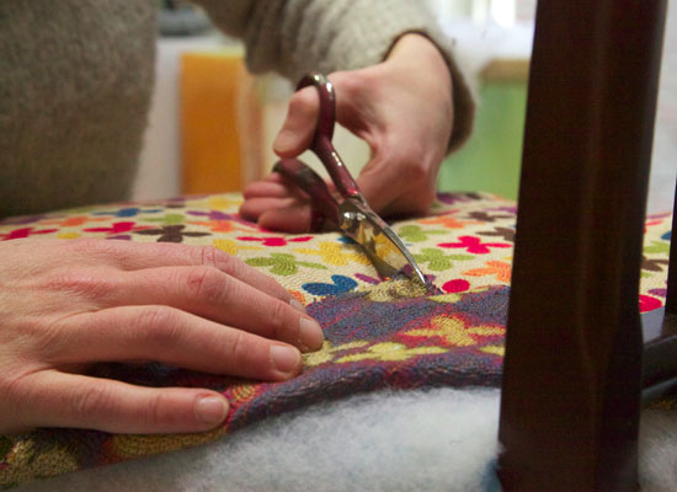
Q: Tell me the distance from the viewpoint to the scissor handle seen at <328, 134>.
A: 62.7 centimetres
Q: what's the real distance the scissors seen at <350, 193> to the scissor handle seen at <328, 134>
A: 6.6 centimetres
